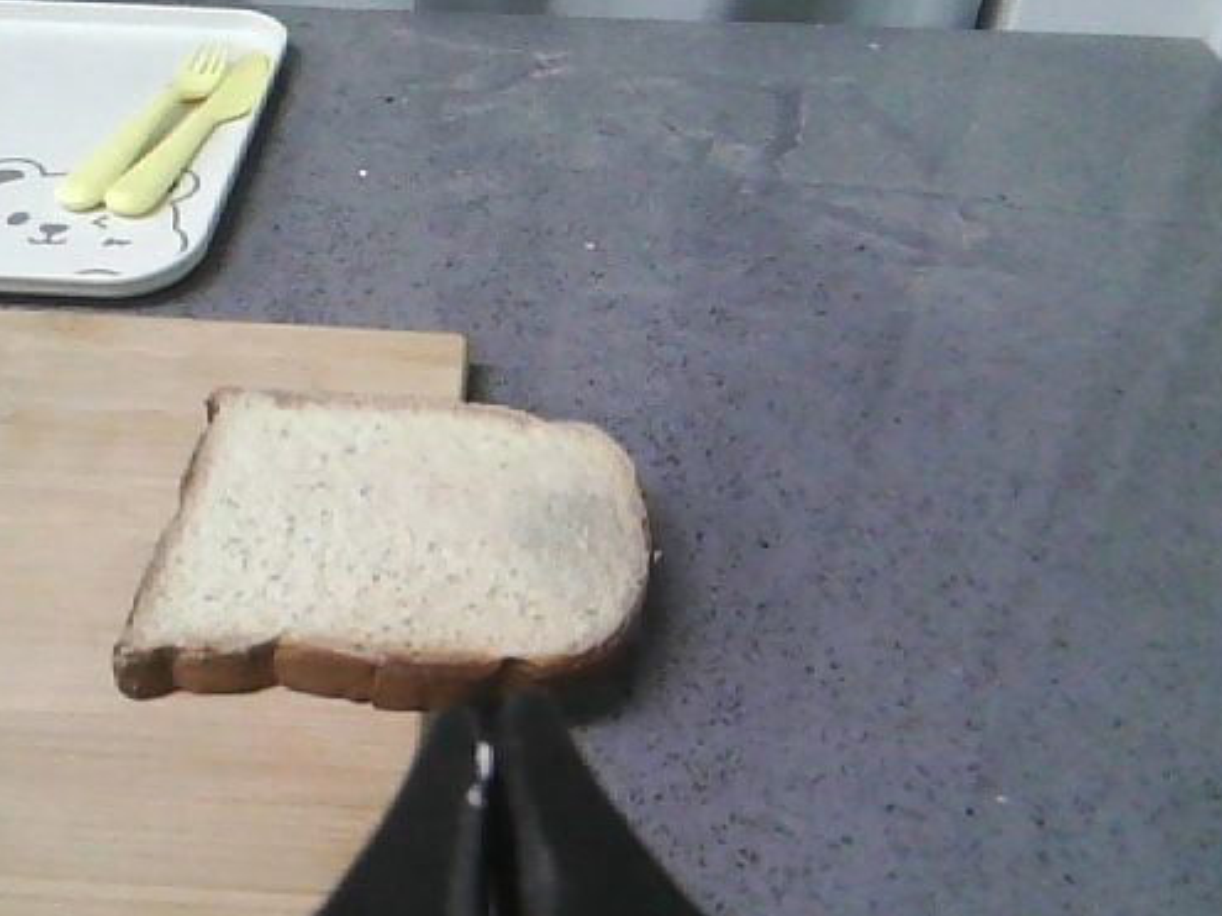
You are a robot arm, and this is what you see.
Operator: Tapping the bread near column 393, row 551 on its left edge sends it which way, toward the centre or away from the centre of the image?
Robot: toward the centre
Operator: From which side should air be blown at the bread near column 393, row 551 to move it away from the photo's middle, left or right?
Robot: right
